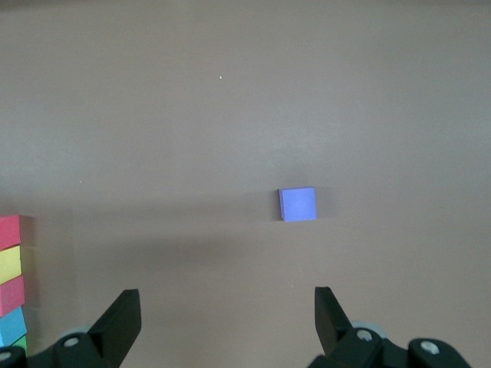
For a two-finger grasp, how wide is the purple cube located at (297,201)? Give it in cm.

7

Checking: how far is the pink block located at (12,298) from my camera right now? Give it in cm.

59

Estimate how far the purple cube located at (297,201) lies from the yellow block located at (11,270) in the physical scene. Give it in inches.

23

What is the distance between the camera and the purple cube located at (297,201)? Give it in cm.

55

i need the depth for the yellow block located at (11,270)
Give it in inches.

23

